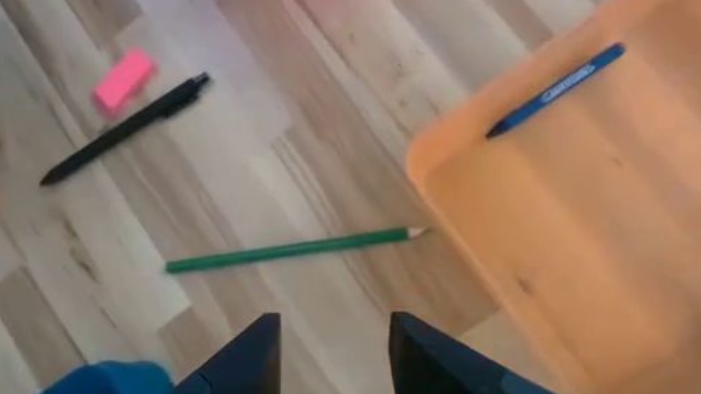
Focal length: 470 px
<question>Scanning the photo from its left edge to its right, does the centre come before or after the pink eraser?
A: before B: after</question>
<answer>B</answer>
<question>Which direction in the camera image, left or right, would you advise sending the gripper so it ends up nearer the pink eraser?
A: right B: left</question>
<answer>B</answer>
